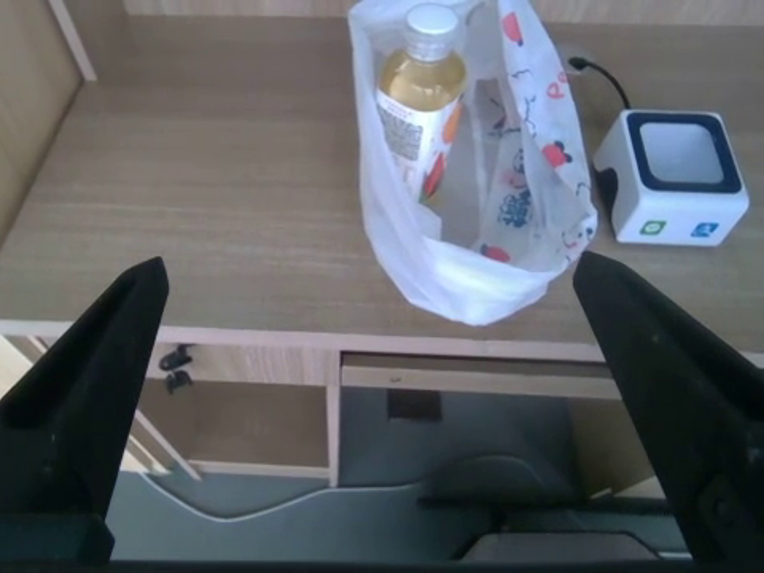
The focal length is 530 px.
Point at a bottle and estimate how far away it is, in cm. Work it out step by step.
Position in the image: (420, 86)
Edge pixels: (378, 92), (461, 109)
Span in pixels = √((461 - 378)² + (109 - 92)²) = 85 px
Actual span ≈ 6.6 cm
Depth = focal length · actual span / span in pixels = 530 · 6.6 / 85 = 41.2 cm
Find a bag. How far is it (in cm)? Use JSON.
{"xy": [473, 268], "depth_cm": 35.8}
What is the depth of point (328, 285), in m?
0.454
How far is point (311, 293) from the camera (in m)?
0.450
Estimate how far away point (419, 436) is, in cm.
109.0
